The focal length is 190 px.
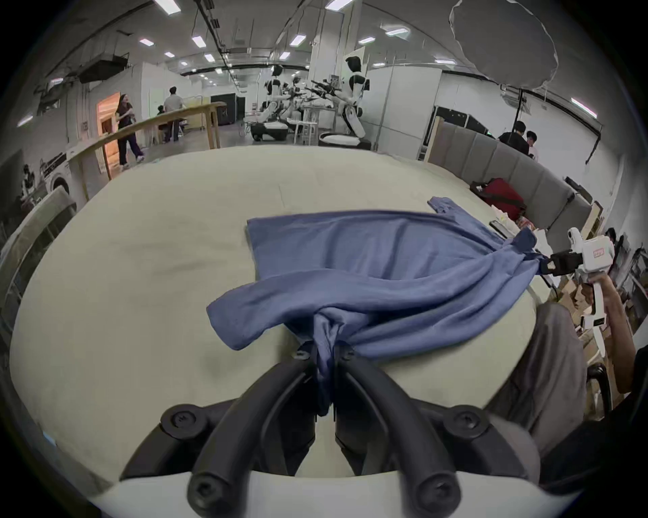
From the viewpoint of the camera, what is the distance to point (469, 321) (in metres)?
0.174

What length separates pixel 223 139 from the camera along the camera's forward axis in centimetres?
348.2

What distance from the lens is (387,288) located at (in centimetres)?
17.6

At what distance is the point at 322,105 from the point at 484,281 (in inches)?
158.90

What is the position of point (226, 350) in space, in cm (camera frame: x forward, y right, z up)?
(15.2, -9.1, -8.6)

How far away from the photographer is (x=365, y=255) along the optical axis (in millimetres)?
254

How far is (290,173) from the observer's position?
1.696ft

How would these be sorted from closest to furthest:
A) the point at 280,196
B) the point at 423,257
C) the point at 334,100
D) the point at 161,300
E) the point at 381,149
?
the point at 161,300 → the point at 423,257 → the point at 280,196 → the point at 334,100 → the point at 381,149

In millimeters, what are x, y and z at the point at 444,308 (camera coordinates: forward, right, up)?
(175, 129, -52)

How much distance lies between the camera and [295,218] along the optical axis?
30.6 centimetres

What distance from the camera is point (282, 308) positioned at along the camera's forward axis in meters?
0.138

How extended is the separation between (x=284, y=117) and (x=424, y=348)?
17.095 feet

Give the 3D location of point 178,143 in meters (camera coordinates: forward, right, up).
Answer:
(3.553, -3.948, 3.146)

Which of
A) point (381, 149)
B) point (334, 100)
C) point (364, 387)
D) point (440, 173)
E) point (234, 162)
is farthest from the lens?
point (381, 149)

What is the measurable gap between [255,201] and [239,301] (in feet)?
0.921

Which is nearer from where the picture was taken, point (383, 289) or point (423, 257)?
point (383, 289)

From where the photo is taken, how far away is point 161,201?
34.7 cm

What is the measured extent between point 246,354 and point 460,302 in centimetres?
23.8

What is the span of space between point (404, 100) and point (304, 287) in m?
3.511

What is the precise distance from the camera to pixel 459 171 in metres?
0.932

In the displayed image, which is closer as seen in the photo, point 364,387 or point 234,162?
point 364,387

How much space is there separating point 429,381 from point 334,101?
2903 millimetres
